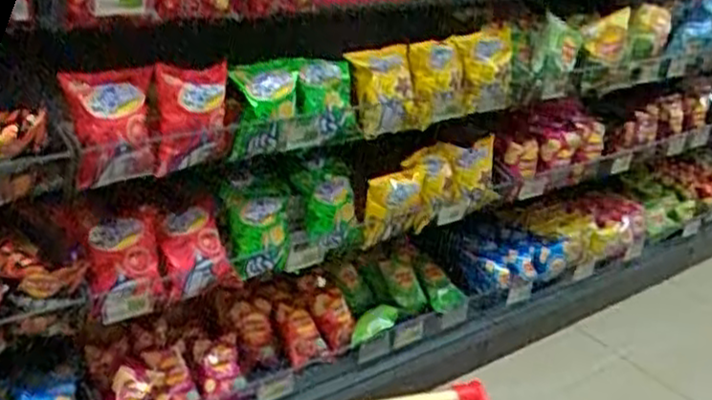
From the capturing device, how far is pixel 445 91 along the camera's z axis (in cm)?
175.3

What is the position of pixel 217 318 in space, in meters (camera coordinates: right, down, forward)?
(-0.346, 0.296, 1.905)

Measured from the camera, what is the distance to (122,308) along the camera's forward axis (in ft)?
4.813

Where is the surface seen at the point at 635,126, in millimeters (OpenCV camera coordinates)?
(844, -221, 2292)

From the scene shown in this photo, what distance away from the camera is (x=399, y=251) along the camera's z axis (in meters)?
2.197

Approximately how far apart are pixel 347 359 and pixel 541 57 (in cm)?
91.4

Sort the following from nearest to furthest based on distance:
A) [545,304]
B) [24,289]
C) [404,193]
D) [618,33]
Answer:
[24,289], [404,193], [618,33], [545,304]

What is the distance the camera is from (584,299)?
2.389 metres

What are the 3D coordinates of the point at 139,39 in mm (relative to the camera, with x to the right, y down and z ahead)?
(-387, -286, 1359)

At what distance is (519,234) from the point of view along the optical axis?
7.762 feet

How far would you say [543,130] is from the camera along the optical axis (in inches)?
82.05

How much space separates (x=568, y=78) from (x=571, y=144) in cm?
28.7

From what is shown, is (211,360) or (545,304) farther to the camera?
(545,304)

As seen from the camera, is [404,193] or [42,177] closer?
[42,177]

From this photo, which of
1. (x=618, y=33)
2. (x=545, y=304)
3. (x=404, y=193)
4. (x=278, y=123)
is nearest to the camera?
(x=278, y=123)

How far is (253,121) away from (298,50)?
0.660 ft

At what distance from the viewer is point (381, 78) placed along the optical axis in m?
1.705

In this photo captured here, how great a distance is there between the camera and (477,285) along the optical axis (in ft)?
7.415

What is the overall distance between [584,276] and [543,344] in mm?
266

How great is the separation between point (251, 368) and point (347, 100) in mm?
679

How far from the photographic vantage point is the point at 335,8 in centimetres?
163.0

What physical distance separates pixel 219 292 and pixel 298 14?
766mm

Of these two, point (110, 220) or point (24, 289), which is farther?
point (110, 220)
